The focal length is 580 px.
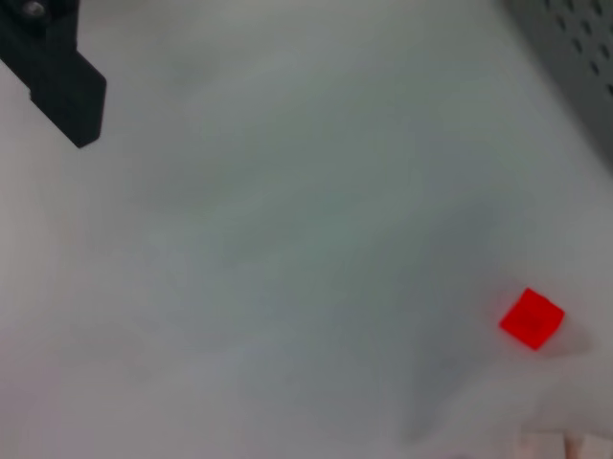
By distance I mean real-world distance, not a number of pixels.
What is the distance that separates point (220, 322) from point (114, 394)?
51mm

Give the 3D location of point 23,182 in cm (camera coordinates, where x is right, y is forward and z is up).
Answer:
(-13.1, 26.6, 2.3)

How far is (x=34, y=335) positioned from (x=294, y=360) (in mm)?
111

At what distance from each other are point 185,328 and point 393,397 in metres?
0.088

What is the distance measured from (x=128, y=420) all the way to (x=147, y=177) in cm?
10.3

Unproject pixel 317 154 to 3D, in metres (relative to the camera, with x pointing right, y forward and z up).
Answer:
(0.002, 0.253, 0.034)

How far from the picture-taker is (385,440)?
0.717 feet

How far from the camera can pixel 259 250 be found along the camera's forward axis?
0.802ft

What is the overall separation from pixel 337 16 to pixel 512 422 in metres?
0.188

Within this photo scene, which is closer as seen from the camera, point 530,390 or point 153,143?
point 530,390

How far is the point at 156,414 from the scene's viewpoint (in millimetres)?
232

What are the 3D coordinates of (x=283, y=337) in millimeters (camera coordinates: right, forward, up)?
(-12, 234, -42)

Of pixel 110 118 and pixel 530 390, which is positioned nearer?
pixel 530 390

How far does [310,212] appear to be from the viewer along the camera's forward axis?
0.246 m

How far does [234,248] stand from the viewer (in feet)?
0.807

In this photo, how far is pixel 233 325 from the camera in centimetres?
23.7

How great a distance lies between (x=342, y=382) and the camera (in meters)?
0.226

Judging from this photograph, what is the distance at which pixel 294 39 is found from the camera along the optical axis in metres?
0.269

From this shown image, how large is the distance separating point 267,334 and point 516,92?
0.146m

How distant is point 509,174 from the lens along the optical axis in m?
0.240
